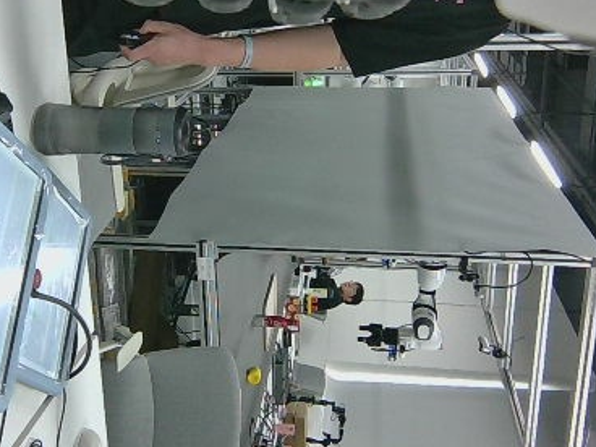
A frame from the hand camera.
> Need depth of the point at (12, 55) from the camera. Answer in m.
About 0.978 metres
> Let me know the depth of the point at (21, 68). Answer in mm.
About 1004 millimetres
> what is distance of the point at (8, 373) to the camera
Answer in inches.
About 32.2 inches
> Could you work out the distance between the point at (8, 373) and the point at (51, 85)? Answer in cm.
About 46.4 centimetres
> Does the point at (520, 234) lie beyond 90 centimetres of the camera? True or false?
True
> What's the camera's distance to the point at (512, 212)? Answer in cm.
About 229.2 centimetres
